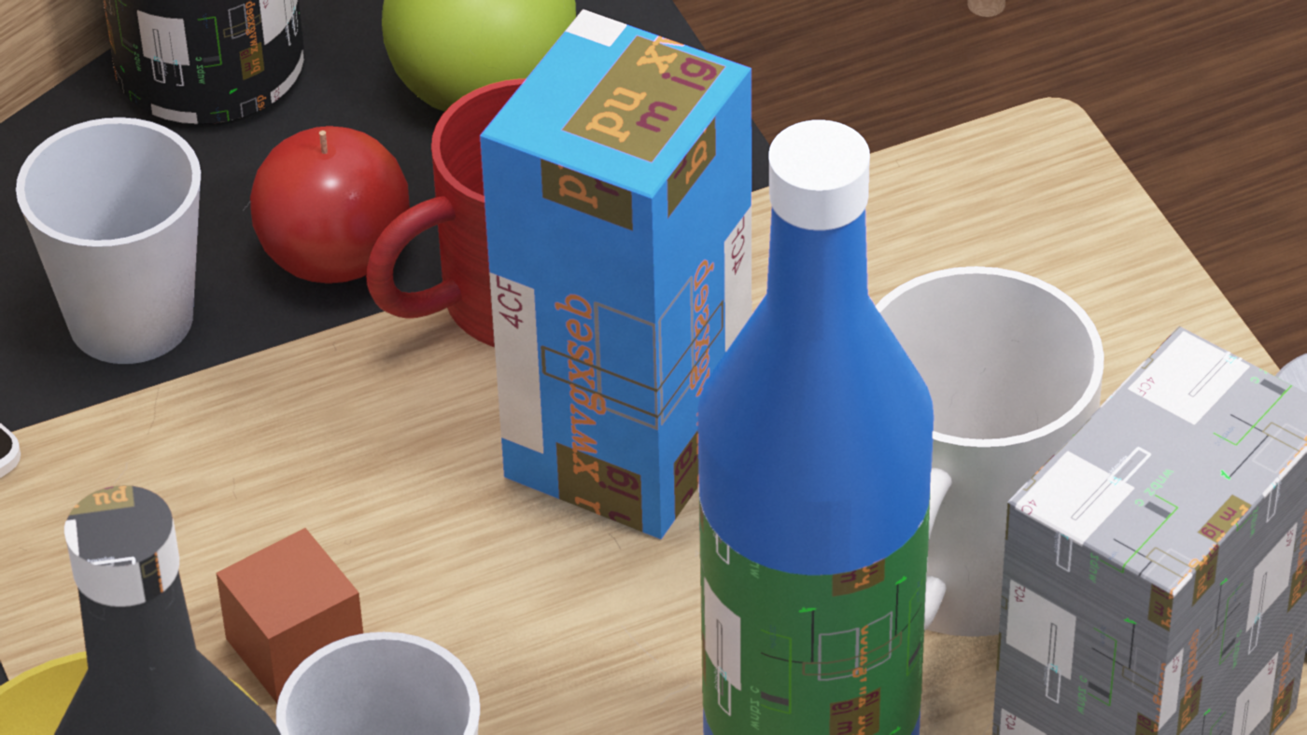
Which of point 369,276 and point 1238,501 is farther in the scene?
point 369,276

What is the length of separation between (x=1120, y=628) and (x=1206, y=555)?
40 millimetres

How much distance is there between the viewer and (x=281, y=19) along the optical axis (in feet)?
5.448

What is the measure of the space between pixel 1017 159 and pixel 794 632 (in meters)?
0.379

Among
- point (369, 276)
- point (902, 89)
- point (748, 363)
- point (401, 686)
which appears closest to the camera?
point (748, 363)

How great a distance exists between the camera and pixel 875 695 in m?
1.368

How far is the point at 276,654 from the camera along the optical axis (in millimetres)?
1453

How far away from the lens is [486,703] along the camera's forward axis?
1471 millimetres

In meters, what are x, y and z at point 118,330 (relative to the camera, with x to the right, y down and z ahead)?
(-0.206, -0.014, 1.573)

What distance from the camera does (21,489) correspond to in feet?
5.072

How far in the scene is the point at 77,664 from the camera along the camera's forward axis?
1.444m

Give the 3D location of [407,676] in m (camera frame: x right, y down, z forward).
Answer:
(-0.083, 0.105, 1.382)

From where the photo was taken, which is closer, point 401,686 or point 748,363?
point 748,363

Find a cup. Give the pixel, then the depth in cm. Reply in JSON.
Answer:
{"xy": [114, 201], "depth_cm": 159.7}

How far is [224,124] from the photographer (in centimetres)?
168.3

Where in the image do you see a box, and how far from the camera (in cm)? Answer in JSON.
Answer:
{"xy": [616, 264], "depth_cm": 142.5}

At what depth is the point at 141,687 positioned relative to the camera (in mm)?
1161

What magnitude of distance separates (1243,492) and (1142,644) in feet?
0.193

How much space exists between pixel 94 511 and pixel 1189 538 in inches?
14.58
